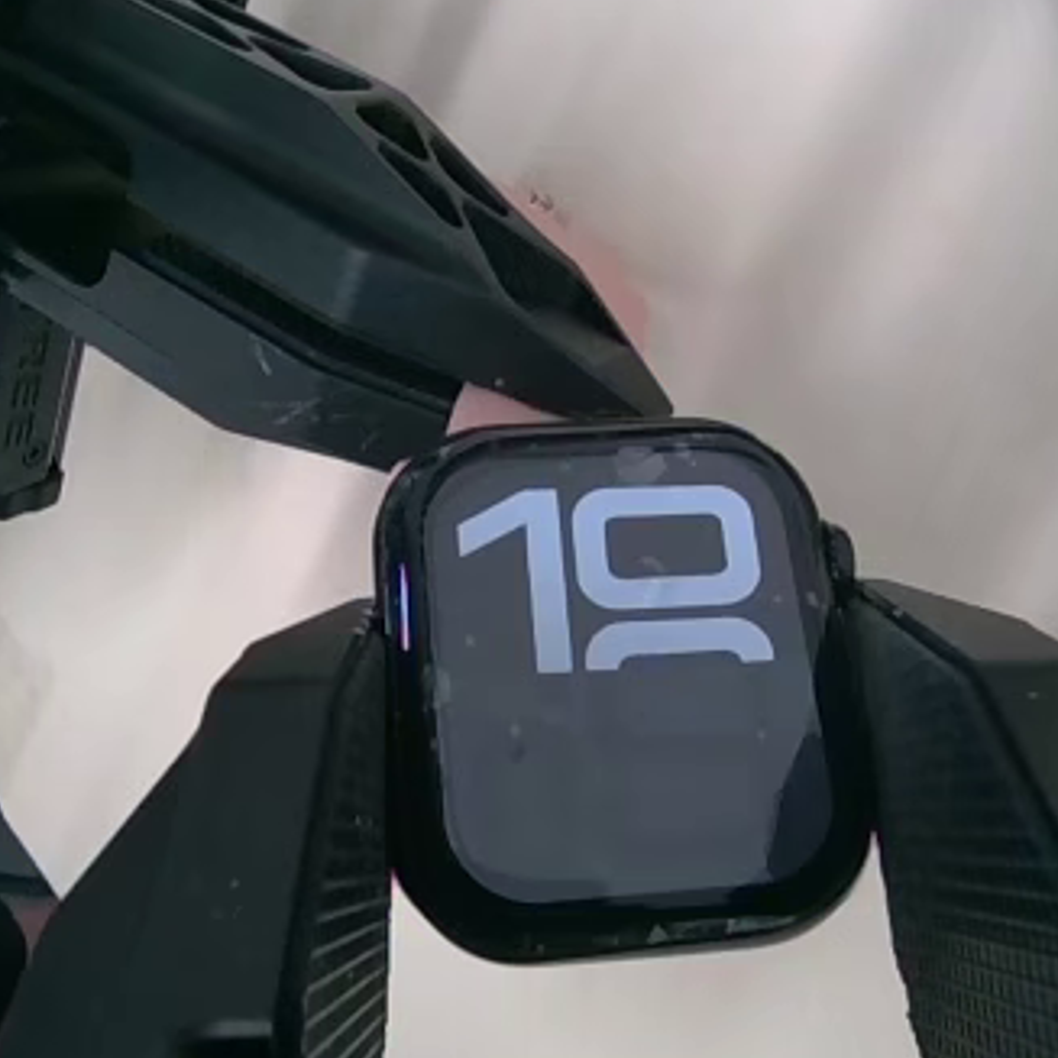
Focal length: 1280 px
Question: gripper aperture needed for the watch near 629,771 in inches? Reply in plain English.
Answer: 1.3 in wide.

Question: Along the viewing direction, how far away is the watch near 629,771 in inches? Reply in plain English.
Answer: It's roughly 3.6 in from the lens.

